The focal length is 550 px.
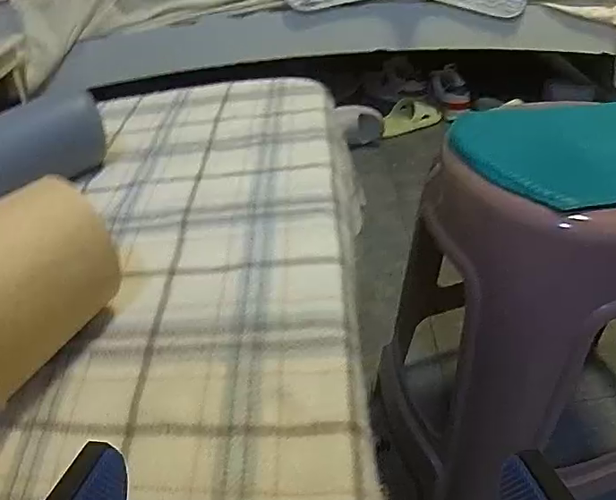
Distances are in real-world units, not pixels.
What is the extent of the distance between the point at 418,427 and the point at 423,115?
112.0cm

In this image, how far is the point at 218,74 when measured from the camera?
149.4 cm

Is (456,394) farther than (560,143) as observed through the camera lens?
Yes

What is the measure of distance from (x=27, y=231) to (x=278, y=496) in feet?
0.496

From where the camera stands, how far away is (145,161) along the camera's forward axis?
41.2 cm

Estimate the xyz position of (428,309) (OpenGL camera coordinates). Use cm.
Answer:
(15.8, -7.6, -70.9)

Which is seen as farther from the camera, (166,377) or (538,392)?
(538,392)

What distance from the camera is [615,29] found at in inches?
51.55

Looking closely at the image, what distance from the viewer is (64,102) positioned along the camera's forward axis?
37.4cm

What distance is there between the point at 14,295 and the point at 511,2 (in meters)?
1.428

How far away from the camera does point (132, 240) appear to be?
0.325 metres

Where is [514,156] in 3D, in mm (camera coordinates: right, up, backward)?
(179, 84, -454)

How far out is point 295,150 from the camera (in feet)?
1.304

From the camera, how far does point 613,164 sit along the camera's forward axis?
17.34 inches

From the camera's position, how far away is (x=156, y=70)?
1.399 metres

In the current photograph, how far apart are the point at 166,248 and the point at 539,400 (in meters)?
0.360

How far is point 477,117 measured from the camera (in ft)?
1.701

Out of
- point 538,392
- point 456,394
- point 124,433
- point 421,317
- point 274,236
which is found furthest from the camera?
point 421,317

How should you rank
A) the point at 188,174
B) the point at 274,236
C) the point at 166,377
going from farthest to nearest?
the point at 188,174
the point at 274,236
the point at 166,377

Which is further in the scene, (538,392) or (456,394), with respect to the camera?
(456,394)

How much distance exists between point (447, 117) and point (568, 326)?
1285mm

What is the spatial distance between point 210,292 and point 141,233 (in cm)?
8.3

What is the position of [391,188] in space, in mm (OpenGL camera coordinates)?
(201, 151, -1323)
